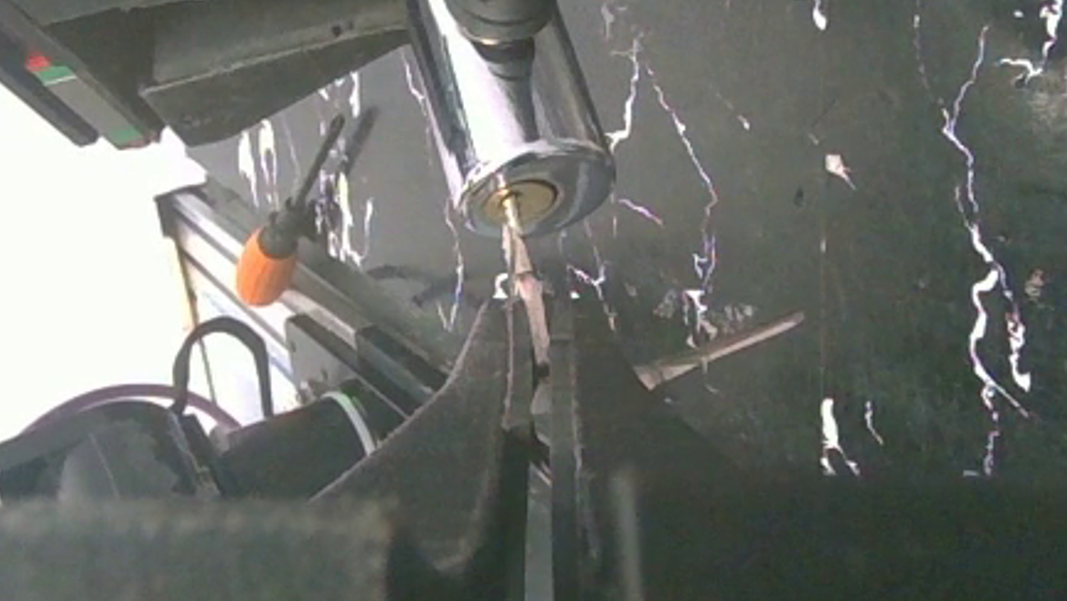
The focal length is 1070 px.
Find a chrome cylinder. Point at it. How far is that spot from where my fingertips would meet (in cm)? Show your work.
Where the fingertips would meet: at (507, 312), depth ~ 14.9 cm
Chrome cylinder: at (506, 99), depth ~ 15.5 cm
Ahead = object depth - fingertip depth = 15.5 - 14.9 = 0.6 cm
Right of the fingertips ~ 0.0 cm
Down from the fingertips ~ -3.0 cm
Total distance = sqrt(ahead**2 + right**2 + down**2) = sqrt(0.6**2 + 0.0**2 + (-3.0)**2) = 3.1 cm
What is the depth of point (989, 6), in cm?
17.3
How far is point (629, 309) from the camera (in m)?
0.282
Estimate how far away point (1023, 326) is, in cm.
18.2
